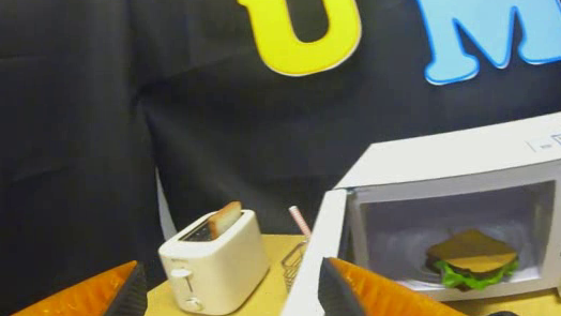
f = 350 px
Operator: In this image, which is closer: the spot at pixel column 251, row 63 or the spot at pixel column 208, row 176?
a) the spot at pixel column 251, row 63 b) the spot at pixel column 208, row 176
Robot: a)
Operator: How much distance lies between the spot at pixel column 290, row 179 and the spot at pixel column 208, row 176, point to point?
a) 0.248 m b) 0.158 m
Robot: a)
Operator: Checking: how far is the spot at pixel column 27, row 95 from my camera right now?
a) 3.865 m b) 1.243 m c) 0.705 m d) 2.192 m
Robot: c)
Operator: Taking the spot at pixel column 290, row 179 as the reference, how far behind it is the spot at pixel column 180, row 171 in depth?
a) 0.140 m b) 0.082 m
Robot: a)
